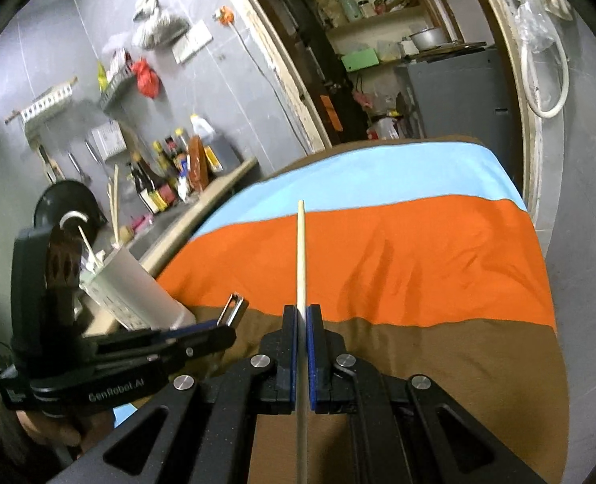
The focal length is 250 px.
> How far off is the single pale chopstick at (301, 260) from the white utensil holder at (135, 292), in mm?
Around 187 millimeters.
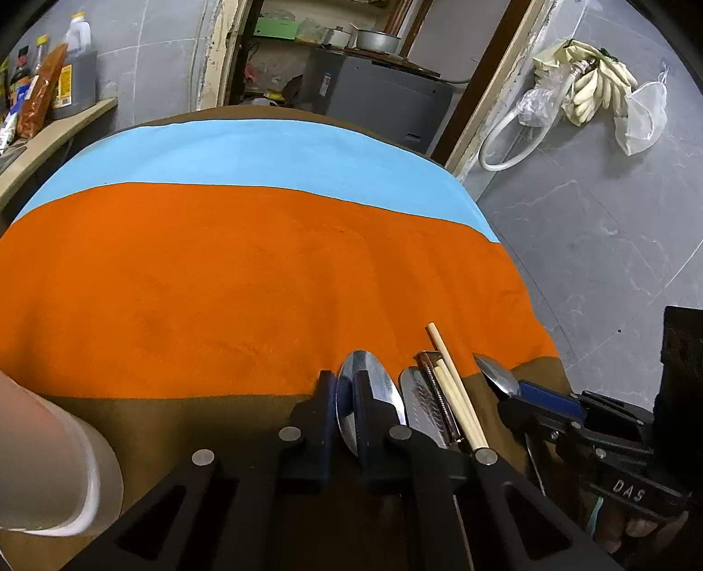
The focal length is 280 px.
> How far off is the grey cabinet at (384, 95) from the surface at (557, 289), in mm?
Around 857 millimeters.
